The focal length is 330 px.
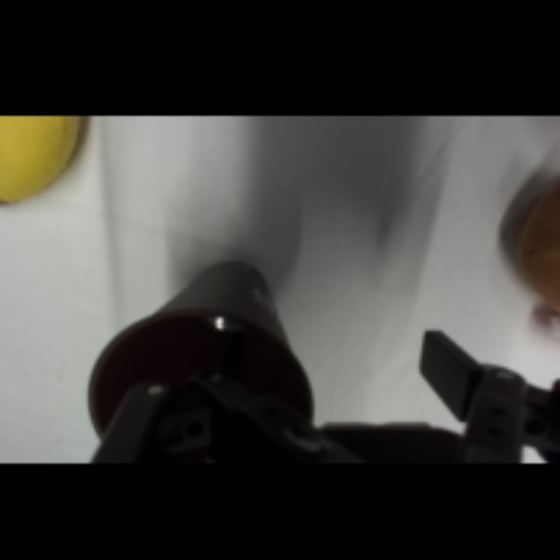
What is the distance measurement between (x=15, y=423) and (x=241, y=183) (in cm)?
29.7

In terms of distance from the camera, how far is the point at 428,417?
0.968 feet

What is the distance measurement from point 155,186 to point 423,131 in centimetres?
18.5

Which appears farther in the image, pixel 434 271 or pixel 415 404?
pixel 415 404

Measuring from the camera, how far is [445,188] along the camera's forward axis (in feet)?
0.78

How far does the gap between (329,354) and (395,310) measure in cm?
6.4

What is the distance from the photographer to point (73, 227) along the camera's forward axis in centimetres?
24.4

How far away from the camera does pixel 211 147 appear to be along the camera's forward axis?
0.23 m

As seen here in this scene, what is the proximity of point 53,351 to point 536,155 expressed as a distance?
392 mm

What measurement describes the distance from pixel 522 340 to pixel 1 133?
15.34 inches

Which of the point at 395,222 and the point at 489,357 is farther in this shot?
the point at 489,357

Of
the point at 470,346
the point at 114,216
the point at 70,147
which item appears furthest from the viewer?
the point at 470,346

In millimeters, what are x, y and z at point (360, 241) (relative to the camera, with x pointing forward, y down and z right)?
(247, -28, 59)

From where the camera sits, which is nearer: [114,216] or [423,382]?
[114,216]

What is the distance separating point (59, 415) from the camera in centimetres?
29.3

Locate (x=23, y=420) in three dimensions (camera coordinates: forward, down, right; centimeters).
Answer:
(29.5, 12.8, -23.2)

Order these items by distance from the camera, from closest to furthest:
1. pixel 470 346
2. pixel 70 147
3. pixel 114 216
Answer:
pixel 70 147, pixel 114 216, pixel 470 346

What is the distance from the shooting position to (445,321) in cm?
26.7

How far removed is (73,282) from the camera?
256 mm

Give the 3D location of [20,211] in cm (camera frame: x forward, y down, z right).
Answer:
(24.0, -5.0, -18.6)

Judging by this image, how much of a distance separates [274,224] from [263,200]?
0.02m

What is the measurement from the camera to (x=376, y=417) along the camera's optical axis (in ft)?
0.97

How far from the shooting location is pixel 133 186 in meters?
0.23
